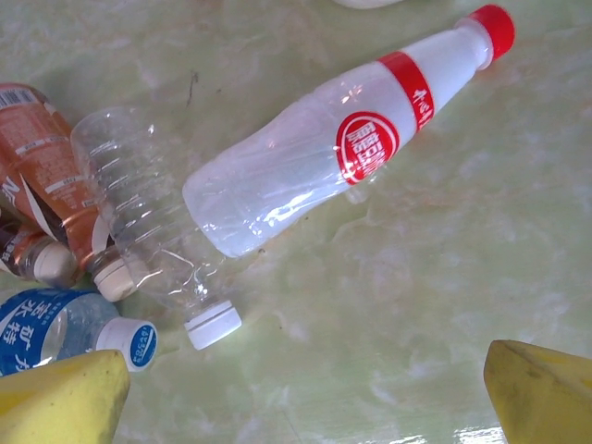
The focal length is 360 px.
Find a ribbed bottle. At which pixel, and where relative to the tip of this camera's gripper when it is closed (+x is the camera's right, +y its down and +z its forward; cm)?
(149, 223), offset (-9.2, -3.6, 12.5)

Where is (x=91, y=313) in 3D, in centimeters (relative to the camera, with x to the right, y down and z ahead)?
(-13.0, 5.7, 22.3)

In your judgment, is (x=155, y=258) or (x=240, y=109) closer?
(x=155, y=258)

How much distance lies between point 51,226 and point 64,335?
71 mm

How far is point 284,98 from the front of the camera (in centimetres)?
25.0

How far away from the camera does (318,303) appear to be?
228 millimetres

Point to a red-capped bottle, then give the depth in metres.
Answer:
[324, 166], 0.190 metres

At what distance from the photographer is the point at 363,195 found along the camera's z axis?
0.753 ft

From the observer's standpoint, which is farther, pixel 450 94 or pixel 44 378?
pixel 450 94

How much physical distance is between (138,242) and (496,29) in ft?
0.779

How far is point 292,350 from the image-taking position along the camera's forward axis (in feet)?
0.749

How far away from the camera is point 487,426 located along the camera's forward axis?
0.649ft

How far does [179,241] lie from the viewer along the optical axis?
22.3 cm

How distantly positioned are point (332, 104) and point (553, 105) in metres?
0.133

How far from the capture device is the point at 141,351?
0.705 ft

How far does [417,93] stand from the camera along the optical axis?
0.190 meters

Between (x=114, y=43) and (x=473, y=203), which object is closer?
(x=473, y=203)

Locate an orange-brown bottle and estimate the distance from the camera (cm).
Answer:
(46, 177), 22.7 cm

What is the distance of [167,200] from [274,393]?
141 millimetres

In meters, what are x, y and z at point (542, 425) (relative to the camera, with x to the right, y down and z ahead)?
(0.050, 0.041, 0.073)
